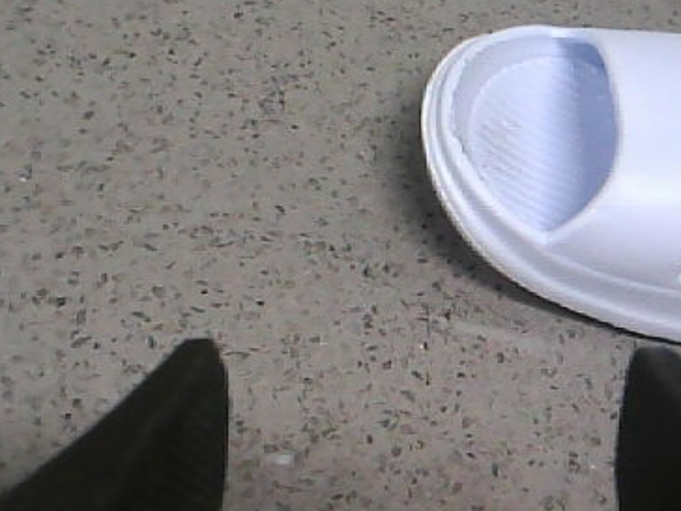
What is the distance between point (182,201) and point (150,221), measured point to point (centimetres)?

About 1.0 centimetres.

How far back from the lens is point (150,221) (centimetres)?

Maybe 23.9 centimetres.

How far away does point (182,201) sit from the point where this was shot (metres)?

That's 0.244 metres.

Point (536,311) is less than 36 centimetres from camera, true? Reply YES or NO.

YES

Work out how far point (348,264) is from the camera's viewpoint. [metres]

It's about 0.247 metres away.

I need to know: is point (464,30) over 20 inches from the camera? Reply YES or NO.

NO

